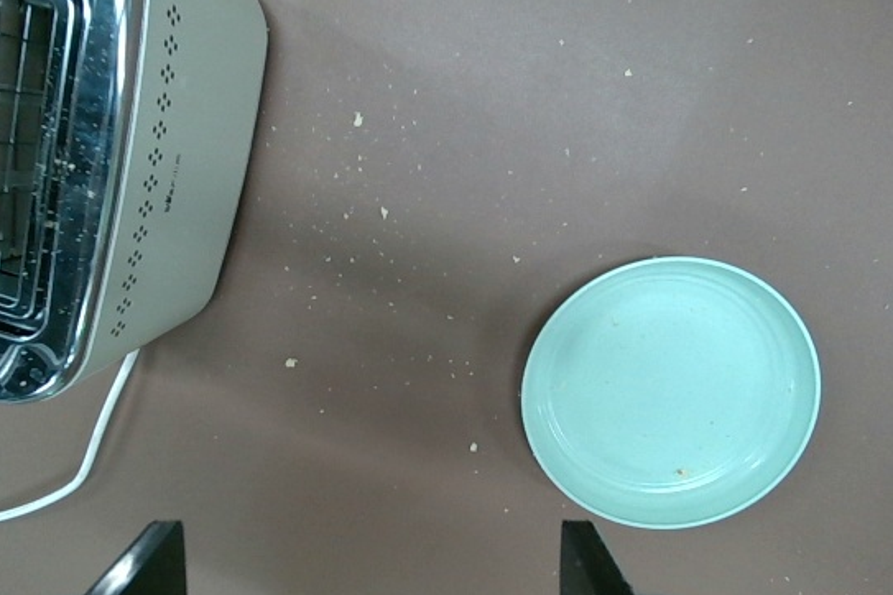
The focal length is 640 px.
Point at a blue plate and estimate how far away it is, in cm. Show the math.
Position in the image: (670, 380)
Edges: (523, 393), (819, 393)
Size in pixels = 819 − 523 = 296 px
True size ≈ 19.7 cm
Depth = focal length × true size ÷ size in pixels = 640 × 19.7 ÷ 296 = 42.6 cm
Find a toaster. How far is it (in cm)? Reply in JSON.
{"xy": [104, 56], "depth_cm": 26.2}
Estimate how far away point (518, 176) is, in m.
0.434
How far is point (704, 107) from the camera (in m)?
0.411
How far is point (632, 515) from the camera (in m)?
0.463
